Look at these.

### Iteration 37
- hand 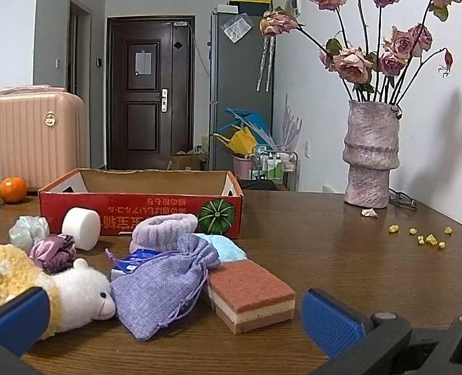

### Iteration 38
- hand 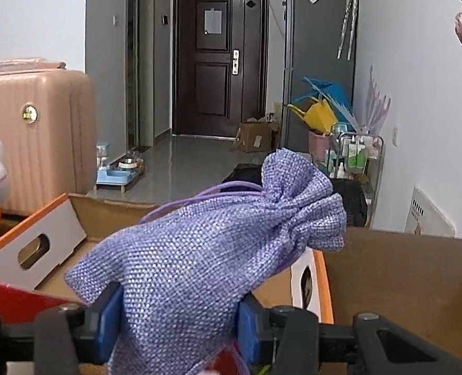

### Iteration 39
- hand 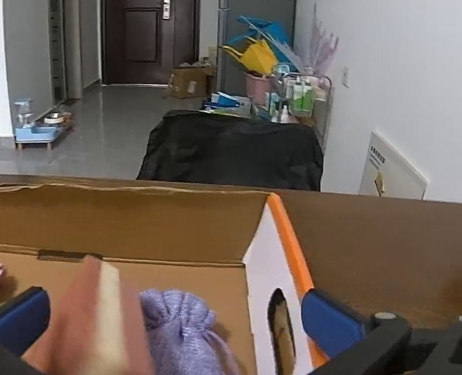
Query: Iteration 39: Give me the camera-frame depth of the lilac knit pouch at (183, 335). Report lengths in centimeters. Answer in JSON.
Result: {"estimate_cm": 19.1}
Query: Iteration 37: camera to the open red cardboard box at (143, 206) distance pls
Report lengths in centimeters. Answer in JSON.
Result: {"estimate_cm": 57.6}
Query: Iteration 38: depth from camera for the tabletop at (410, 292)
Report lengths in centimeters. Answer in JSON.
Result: {"estimate_cm": 43.8}
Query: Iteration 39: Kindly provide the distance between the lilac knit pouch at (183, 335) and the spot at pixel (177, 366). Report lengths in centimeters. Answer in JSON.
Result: {"estimate_cm": 2.3}
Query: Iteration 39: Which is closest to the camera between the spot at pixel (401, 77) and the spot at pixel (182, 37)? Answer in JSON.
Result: {"estimate": "spot at pixel (401, 77)"}
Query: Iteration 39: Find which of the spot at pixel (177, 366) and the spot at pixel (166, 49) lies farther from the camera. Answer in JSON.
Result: {"estimate": "spot at pixel (166, 49)"}
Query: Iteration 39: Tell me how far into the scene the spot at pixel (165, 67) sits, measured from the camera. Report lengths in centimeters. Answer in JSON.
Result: {"estimate_cm": 438.9}
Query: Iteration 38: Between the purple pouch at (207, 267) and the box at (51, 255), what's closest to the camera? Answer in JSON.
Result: {"estimate": "purple pouch"}
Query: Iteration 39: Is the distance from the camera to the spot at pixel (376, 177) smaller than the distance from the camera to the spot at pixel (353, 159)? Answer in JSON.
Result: {"estimate": true}
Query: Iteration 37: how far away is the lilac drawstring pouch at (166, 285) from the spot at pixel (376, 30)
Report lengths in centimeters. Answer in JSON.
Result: {"estimate_cm": 122.9}
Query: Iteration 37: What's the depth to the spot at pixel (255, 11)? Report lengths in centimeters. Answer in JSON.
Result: {"estimate_cm": 320.5}
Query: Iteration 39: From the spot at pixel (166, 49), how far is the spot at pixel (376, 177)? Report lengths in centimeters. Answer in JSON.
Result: {"estimate_cm": 364.6}
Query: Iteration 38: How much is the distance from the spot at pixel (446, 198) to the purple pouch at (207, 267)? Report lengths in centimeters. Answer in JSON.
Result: {"estimate_cm": 125.6}
